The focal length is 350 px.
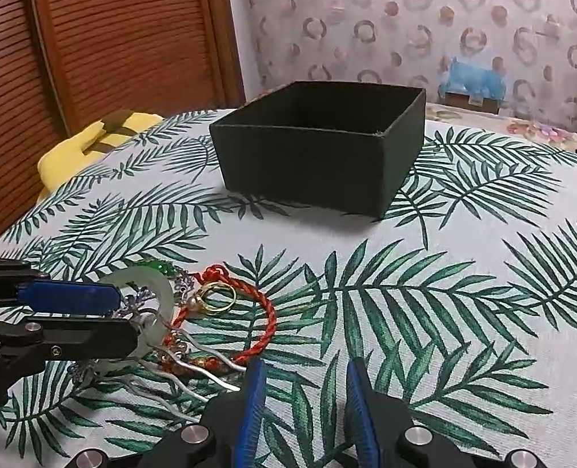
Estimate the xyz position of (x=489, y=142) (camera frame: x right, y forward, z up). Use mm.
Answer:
(193, 297, 96)

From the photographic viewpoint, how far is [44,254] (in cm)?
25.8

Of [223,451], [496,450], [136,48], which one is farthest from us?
[136,48]

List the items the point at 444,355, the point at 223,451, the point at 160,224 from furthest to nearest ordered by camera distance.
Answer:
the point at 160,224, the point at 444,355, the point at 223,451

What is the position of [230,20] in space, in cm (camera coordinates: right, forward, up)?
(-38.5, 196.7, 139.8)

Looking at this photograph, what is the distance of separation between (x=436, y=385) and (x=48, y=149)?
1050 mm

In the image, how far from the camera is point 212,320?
0.170 metres

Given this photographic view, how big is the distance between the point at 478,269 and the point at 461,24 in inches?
80.12

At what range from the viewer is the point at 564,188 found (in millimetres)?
225

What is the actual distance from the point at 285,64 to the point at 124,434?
2.385m

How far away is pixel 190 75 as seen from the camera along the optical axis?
121.7cm

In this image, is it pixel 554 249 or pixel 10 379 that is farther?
pixel 554 249

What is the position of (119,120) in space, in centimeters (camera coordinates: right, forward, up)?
(-39.9, 73.8, 27.9)

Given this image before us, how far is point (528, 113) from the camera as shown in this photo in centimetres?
160.5

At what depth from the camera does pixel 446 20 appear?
1579mm

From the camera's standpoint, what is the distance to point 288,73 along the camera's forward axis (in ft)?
7.235

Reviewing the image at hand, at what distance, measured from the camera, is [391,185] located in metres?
0.217

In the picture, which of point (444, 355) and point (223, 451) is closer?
point (223, 451)

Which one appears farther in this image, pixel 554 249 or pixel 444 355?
pixel 554 249

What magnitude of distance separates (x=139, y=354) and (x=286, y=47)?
233.1 centimetres

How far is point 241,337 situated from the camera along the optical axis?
6.28 inches

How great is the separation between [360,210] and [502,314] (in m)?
0.109

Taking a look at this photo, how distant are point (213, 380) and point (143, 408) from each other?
0.117 feet
